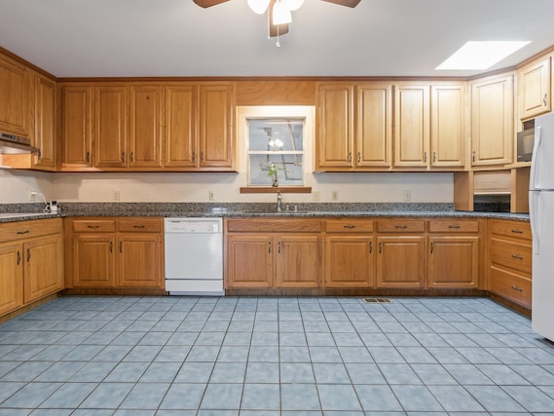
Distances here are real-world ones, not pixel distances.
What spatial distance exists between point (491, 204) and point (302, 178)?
7.27 ft

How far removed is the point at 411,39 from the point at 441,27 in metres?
0.25

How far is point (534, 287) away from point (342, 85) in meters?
2.61

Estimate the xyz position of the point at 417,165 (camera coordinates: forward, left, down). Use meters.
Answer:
(3.70, -1.59, -0.49)

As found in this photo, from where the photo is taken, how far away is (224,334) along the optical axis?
2484 mm

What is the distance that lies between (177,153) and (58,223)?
56.4 inches

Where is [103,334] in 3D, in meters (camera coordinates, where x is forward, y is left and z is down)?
(2.46, 1.33, 0.97)

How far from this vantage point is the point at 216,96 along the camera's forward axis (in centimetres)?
366

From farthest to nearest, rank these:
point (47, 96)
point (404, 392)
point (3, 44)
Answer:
1. point (47, 96)
2. point (3, 44)
3. point (404, 392)

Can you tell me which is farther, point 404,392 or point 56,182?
point 56,182

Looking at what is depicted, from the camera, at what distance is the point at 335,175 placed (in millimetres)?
3985

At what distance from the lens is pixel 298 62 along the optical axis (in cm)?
328

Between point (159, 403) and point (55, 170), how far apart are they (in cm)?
310

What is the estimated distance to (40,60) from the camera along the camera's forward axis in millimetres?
3197

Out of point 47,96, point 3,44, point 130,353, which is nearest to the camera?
point 130,353

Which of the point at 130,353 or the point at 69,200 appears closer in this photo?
the point at 130,353

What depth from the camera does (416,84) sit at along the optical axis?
12.1 ft

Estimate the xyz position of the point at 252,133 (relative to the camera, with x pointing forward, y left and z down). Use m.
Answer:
(4.02, 0.30, -0.92)

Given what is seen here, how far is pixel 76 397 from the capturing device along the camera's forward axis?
1.69m

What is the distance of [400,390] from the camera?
5.82 feet

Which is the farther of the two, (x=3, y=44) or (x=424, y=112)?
(x=424, y=112)

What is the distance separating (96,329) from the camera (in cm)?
256

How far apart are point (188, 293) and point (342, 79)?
2.93 metres
